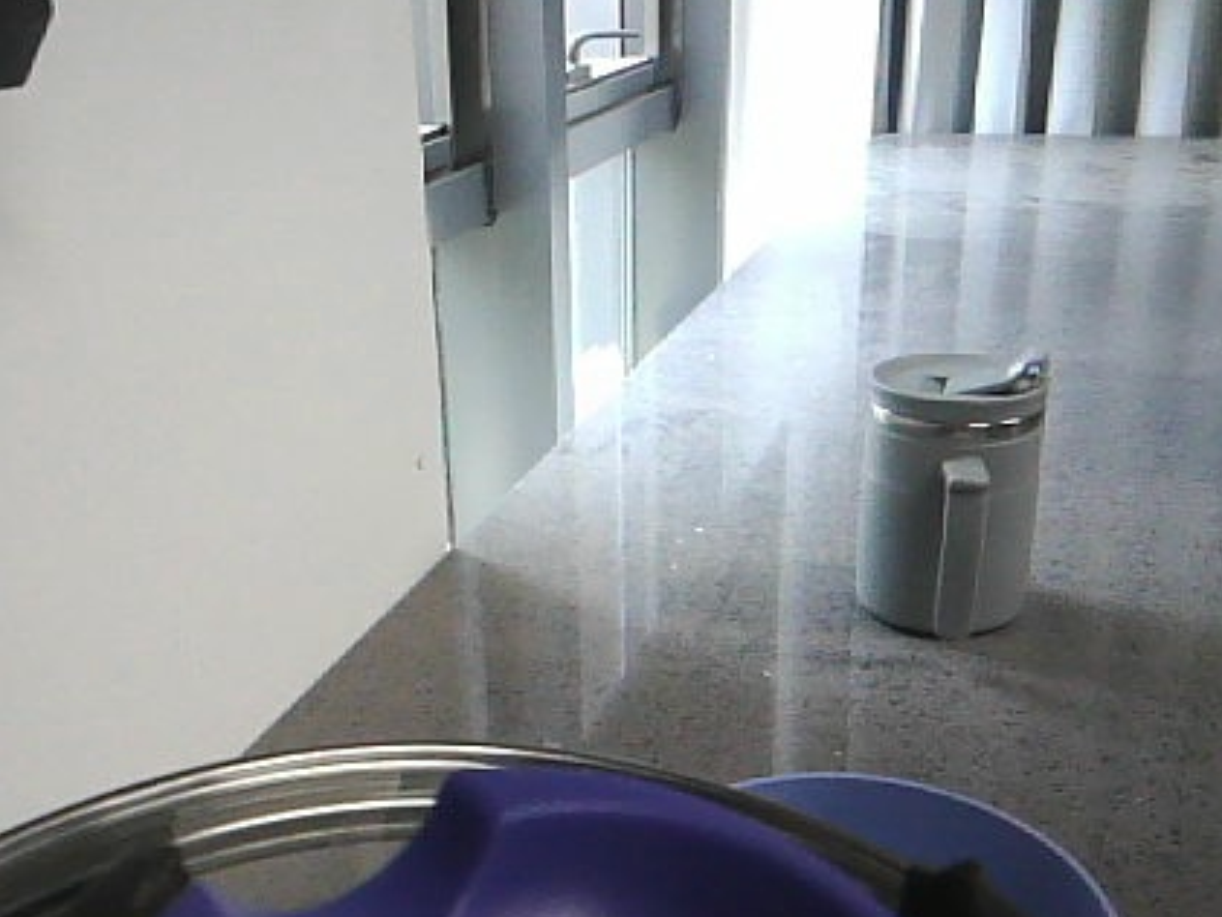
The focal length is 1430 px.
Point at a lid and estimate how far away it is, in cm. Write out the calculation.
Location: (947, 390)
Opposite edges: (872, 390), (1046, 390)
Apparent size = 1046 - 872 = 174 px
Actual size ≈ 7.9 cm
Depth = focal length * actual size / apparent size = 1430 * 7.9 / 174 = 64.9 cm
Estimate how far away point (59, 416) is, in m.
0.472
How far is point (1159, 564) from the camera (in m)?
0.773
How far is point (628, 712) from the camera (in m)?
0.647
